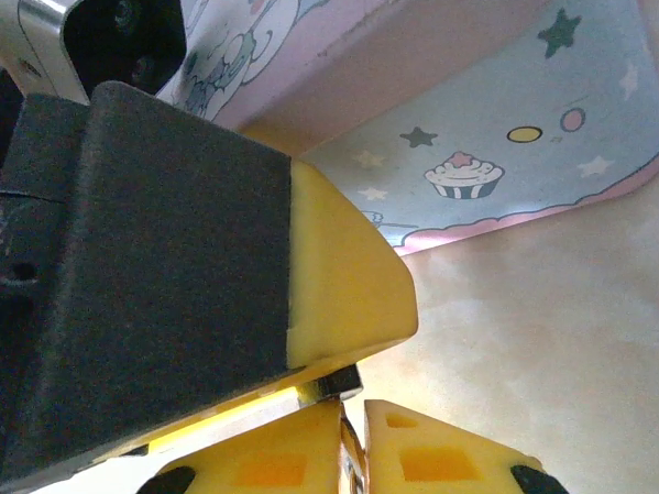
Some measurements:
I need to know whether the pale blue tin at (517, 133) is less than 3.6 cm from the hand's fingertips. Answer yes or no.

No.

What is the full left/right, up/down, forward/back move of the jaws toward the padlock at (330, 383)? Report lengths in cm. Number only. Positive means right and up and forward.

[-0.5, 1.1, 0.0]

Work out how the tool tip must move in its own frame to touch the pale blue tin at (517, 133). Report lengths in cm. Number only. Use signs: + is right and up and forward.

[3.1, 5.8, 1.5]

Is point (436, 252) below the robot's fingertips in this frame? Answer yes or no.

No.

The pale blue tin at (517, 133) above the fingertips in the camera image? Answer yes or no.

Yes.

